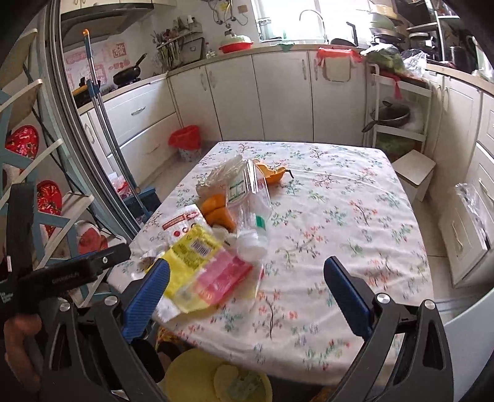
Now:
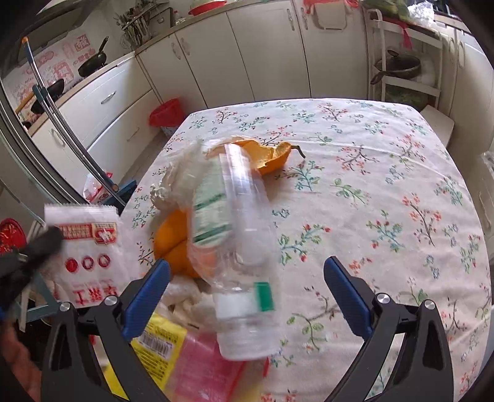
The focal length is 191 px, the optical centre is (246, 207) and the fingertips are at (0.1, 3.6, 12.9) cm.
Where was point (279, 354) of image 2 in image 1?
[270, 268]
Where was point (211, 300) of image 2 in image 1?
[234, 234]
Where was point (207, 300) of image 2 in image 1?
[232, 235]
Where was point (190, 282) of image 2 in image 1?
[224, 228]
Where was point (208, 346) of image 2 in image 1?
[231, 255]
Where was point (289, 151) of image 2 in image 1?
[284, 172]
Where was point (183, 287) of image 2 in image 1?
[220, 229]
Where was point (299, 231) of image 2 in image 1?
[285, 212]
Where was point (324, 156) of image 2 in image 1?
[305, 178]
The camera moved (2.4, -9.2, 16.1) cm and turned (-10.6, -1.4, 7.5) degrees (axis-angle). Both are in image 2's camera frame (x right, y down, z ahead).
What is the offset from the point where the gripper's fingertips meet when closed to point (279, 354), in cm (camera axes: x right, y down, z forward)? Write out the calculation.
Match in image 1: (270, 268)
Lens distortion: too large to triangulate
Depth by eye ~ 12.7 cm
Right of the camera ~ 2.9 cm
Down from the camera ~ 12.8 cm
From the fingertips = (right, down, depth) - fingertips = (2.9, 12.8, 12.7) - (0.1, 3.6, 12.9) = (2.8, 9.2, -0.2) cm
Would the fingertips close on that exact spot? no
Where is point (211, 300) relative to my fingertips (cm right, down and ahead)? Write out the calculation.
Match in image 1: (234, 234)
Lens distortion: noticeable, but triangulation still works here
With the camera's turn undone = (234, 234) rotated by (10.6, 1.4, -7.5) degrees = (240, 200)
Parallax in y = 200 - 300 = -100 px
Pixels from centre = 200 - 207 = -7 px
Depth = (focal length * move down - pixels from centre * move ahead) / parallax = (191 * (-9.2) - (-7) * 16.1) / (-100) = (-1757.2 - (-112.7)) / (-100) = -1644.5 / (-100) = 16.4 cm
Right of the camera ~ -3.4 cm
Down from the camera ~ 8.8 cm
From the fingertips = (right, down, depth) - fingertips = (-3.4, 8.8, 16.4) - (0.1, 3.6, 12.9) = (-3.5, 5.2, 3.5) cm
Would the fingertips close on that exact spot? no
